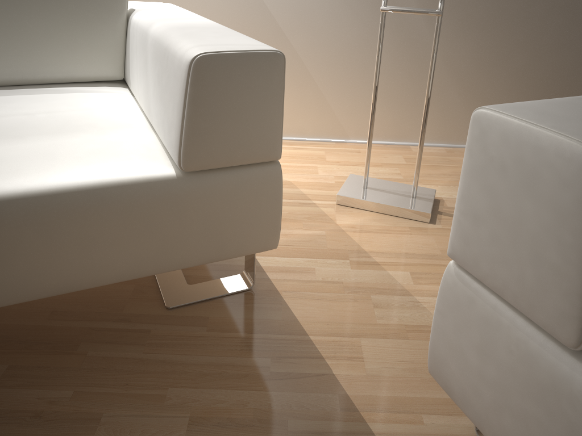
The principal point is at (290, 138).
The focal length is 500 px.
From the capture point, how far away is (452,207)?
159 cm

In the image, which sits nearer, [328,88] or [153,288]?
[153,288]

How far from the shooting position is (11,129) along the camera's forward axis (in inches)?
36.2

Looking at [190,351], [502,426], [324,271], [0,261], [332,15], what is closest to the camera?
[502,426]

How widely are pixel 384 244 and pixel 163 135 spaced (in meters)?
0.73

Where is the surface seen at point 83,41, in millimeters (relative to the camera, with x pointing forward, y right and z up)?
(1257, -523, 246)

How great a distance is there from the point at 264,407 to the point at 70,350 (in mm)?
392

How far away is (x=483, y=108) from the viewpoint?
1.80 ft

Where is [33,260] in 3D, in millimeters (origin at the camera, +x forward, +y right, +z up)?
(760, -393, -186)

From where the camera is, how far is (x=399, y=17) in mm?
1942

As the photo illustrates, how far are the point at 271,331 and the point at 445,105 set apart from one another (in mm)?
1355

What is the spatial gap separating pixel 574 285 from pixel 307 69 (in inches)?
63.7

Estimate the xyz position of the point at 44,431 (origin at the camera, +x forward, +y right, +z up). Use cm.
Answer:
(78, -39, -46)

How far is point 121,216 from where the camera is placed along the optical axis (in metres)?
0.80

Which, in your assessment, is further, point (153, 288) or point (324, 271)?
point (324, 271)

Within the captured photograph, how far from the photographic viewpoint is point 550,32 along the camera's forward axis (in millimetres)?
1960

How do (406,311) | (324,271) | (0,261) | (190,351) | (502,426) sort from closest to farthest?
(502,426)
(0,261)
(190,351)
(406,311)
(324,271)

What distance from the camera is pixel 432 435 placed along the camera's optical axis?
2.66ft

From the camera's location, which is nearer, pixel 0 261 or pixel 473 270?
pixel 473 270

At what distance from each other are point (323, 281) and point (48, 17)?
36.4 inches

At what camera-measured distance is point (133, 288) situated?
1.13 m

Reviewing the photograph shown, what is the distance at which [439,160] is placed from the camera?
1.96 meters

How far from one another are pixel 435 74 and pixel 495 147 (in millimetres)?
1560
